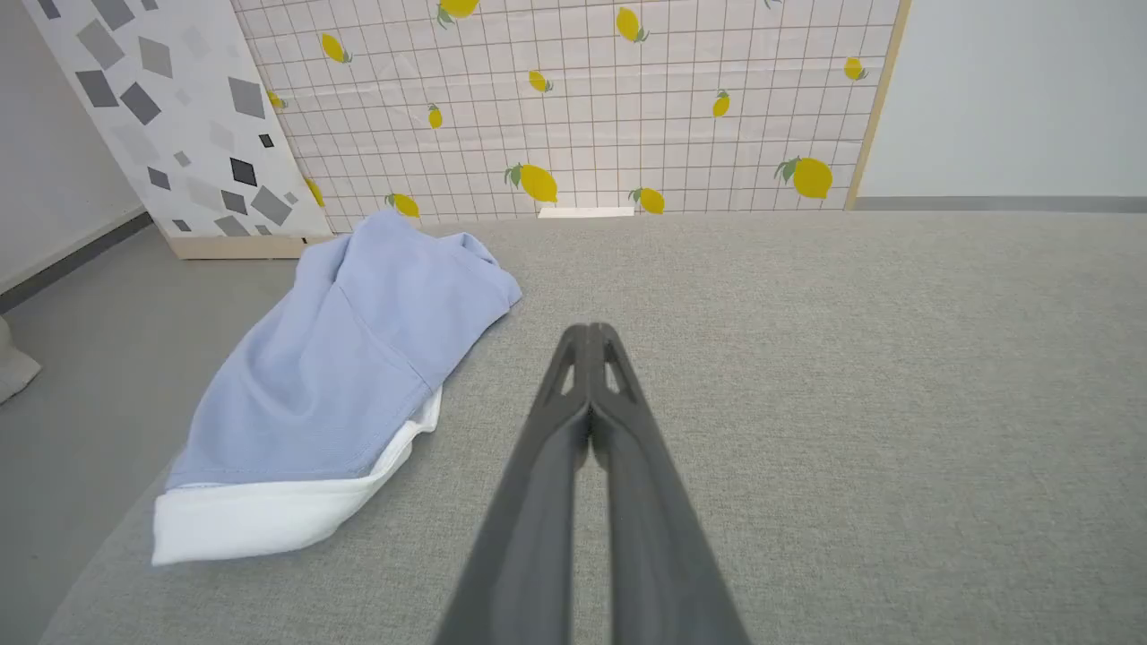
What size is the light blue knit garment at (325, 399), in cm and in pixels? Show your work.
Real size ≈ 25.4 cm
Opposite edges: (209, 560), (445, 236)
Size in the image = √((445 − 209)² + (560 − 236)²) = 401 px
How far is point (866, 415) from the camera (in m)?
0.245
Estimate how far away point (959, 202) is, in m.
1.079
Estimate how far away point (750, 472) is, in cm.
22.6
